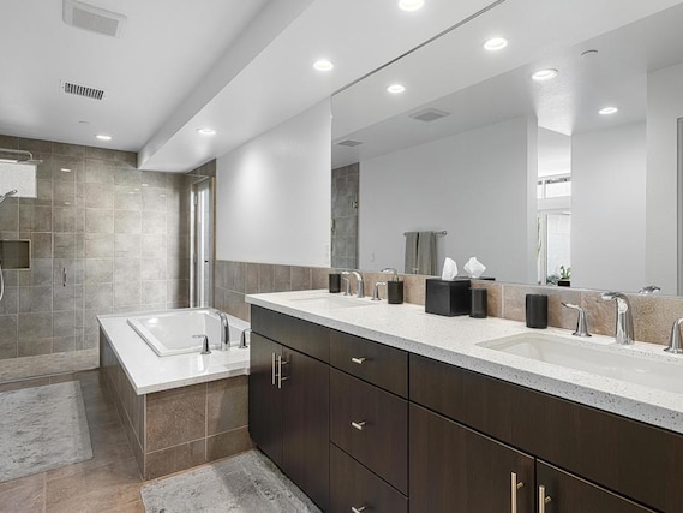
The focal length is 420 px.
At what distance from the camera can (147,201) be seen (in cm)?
497

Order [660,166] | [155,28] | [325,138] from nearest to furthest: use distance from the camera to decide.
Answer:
1. [660,166]
2. [155,28]
3. [325,138]

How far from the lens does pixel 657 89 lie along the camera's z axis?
1.31m

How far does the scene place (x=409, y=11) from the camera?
1.72 m

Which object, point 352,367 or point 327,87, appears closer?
point 352,367

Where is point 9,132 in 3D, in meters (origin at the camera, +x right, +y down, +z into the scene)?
(-3.48, -1.29, 4.49)

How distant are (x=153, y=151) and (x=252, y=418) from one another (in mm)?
3223

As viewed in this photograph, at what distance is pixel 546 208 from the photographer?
1.64 m

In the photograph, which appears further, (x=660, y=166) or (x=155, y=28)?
(x=155, y=28)

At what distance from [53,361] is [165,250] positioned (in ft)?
5.16

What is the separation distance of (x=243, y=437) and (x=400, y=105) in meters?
2.10

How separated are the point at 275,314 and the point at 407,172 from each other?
3.37 feet

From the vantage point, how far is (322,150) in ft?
9.54

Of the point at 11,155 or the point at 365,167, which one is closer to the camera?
the point at 365,167

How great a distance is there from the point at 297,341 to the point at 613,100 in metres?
1.56

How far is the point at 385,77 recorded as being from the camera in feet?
7.68

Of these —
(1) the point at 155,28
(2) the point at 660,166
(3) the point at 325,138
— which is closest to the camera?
(2) the point at 660,166

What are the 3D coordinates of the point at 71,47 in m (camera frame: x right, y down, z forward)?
(-1.64, -1.27, 2.60)

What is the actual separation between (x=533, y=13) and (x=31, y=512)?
3.03 meters

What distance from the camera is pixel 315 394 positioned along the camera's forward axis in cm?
184

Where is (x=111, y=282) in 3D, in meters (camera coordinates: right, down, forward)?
(-2.60, 0.30, 4.83)

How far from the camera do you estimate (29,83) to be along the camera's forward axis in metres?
3.18

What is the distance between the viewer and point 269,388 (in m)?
2.23
